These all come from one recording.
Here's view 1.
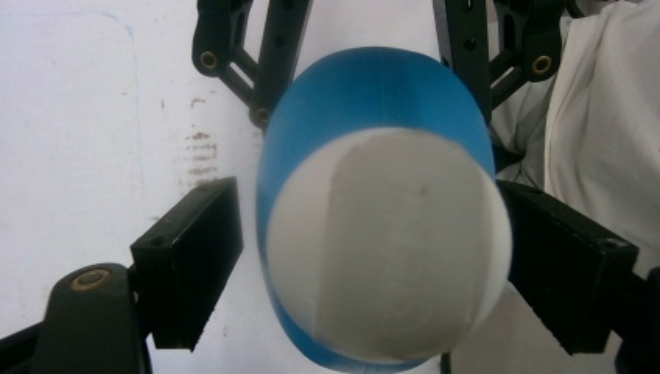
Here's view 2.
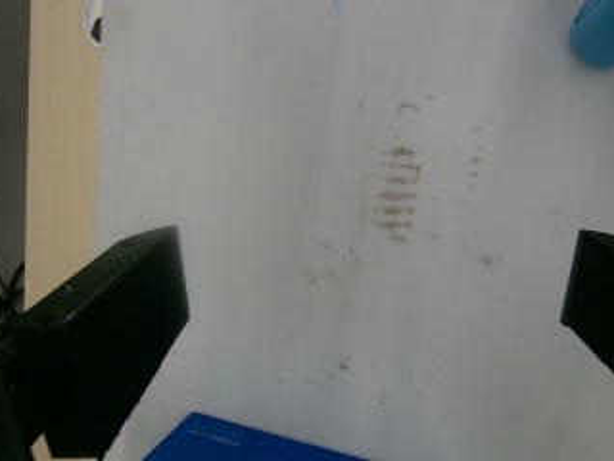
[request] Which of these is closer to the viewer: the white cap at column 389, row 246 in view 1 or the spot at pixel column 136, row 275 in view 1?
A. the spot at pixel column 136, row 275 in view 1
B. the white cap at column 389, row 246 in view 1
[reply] B.
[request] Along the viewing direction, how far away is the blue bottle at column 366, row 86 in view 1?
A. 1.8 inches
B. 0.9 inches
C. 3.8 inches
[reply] A.
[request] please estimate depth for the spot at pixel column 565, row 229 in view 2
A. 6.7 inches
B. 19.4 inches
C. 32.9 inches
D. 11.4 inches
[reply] D.
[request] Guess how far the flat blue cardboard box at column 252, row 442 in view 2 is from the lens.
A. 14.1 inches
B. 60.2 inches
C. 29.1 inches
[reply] A.
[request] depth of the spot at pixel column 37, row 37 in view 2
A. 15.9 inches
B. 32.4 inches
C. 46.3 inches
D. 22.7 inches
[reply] A.
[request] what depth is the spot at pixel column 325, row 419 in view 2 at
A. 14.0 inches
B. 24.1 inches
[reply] A.
